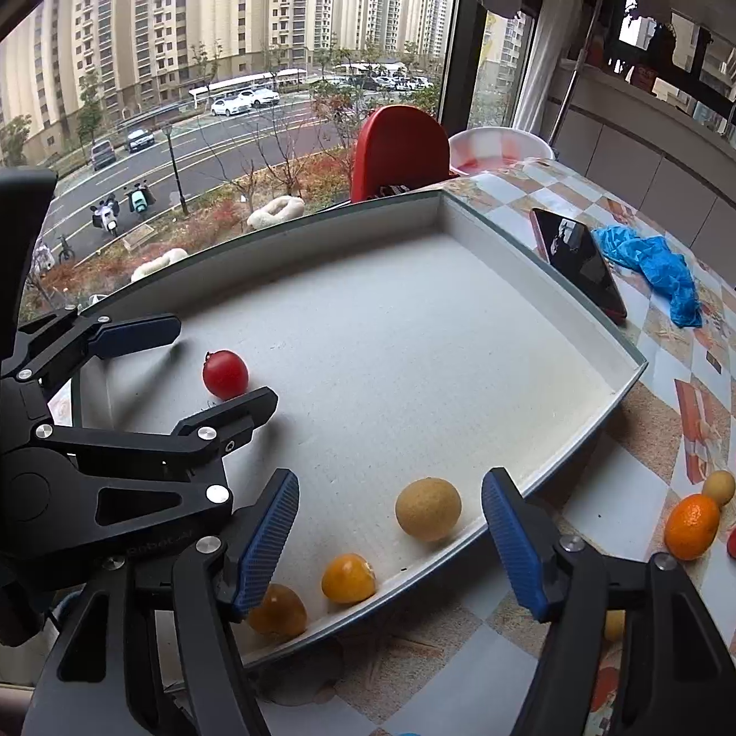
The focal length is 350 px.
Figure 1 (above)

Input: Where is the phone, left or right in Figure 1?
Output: Right.
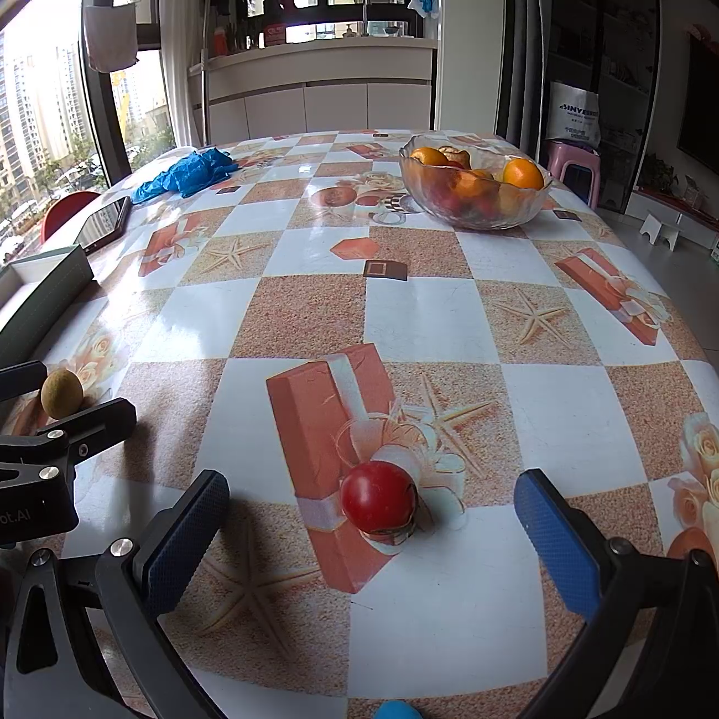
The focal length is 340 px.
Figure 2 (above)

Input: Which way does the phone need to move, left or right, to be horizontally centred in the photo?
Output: Right.
